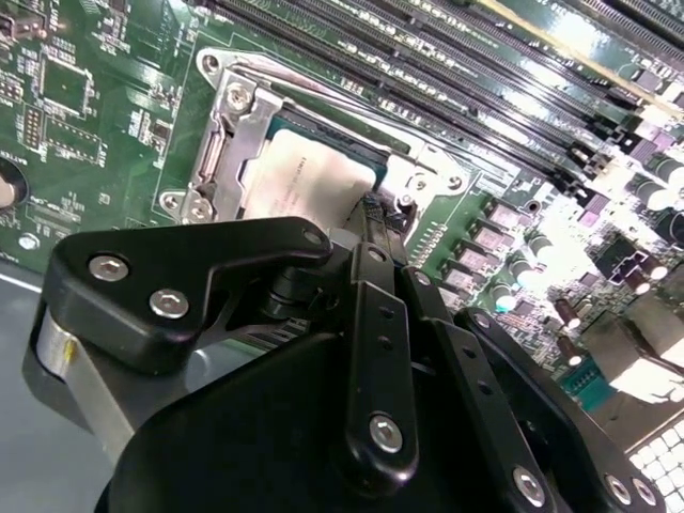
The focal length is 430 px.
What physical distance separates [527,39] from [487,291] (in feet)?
0.32

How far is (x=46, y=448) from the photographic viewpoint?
0.697 feet

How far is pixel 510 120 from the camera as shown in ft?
0.46

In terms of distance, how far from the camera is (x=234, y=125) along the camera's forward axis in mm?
146

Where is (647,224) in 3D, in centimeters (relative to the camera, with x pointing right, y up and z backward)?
(11.7, 1.1, -16.0)

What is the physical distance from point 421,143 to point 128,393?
0.12m

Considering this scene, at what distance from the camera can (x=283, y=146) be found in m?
0.14

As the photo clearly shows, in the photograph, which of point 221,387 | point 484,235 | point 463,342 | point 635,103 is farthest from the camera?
point 484,235

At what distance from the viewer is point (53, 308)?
0.07 metres

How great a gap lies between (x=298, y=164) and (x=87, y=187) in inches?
3.45

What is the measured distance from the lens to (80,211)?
0.17 metres

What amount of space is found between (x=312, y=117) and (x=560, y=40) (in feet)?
0.27

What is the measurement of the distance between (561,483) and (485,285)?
0.334ft

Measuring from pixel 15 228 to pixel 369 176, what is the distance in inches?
5.98

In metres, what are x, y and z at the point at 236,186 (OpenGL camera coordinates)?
(-0.038, 0.025, -0.154)

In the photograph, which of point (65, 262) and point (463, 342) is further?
point (463, 342)

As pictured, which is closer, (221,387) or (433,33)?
(221,387)

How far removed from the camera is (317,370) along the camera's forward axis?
7.8cm

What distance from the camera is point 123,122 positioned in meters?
0.15

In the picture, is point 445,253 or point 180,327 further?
point 445,253

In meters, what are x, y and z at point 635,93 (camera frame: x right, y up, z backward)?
(0.083, 0.045, -0.117)

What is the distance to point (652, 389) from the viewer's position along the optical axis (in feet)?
0.54

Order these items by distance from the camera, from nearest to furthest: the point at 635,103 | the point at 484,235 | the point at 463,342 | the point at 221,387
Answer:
the point at 221,387, the point at 463,342, the point at 635,103, the point at 484,235
